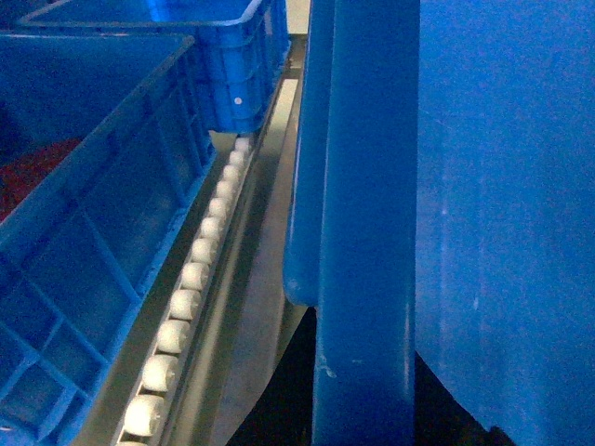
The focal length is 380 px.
Say the depth of the point at (572,121). Reply in plain English. Looks like 22.3 cm.
What depth would a depth sensor at the camera report for the point at (164,128)? Reply in plain English. Looks like 39.4 cm.
What's the range from the camera to the point at (559,193)? Reply in plain English. Somewhere near 21.6 cm.
